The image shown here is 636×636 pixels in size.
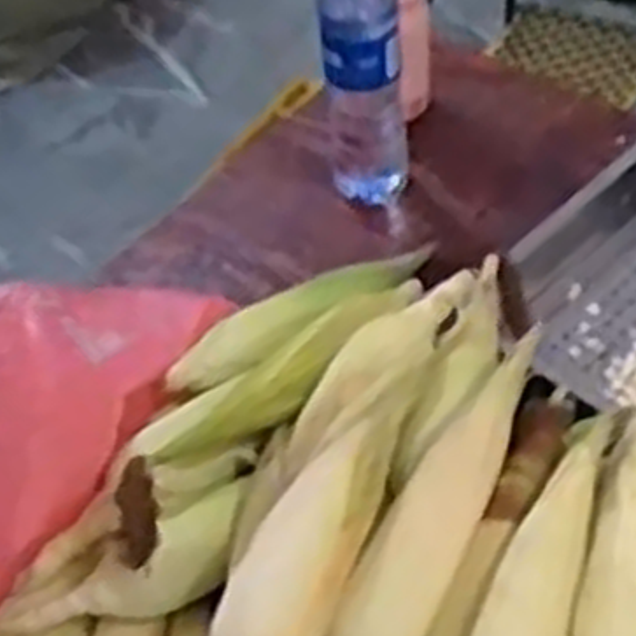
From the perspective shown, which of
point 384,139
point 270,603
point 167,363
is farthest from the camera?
point 384,139

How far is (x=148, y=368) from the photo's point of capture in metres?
0.903

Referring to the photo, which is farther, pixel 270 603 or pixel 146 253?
pixel 146 253

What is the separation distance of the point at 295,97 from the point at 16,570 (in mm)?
620

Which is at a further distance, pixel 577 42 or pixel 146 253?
pixel 577 42

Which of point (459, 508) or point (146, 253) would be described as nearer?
point (459, 508)

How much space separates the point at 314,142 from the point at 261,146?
0.051 m

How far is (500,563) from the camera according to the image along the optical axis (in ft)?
2.439

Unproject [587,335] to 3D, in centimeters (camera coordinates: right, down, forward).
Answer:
(21.0, 1.4, 102.6)

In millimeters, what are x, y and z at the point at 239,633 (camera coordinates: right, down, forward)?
(-42, 167, 688)

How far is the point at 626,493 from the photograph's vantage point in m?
0.747

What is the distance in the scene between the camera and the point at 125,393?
87.5 cm

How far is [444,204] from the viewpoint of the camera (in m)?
1.175

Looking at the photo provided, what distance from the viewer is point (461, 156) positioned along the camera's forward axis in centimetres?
122.0

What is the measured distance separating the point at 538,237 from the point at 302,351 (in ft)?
0.955

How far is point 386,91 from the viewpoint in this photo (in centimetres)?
109.6

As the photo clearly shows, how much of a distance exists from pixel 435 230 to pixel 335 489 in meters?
0.432

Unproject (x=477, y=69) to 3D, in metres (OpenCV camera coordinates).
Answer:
(0.153, -0.238, 1.285)

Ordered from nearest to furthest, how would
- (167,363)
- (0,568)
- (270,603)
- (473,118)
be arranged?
1. (270,603)
2. (0,568)
3. (167,363)
4. (473,118)

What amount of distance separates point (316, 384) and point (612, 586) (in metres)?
0.225

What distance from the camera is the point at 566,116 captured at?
48.68 inches

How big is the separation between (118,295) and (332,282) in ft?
0.533

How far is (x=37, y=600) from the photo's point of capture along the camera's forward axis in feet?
2.700
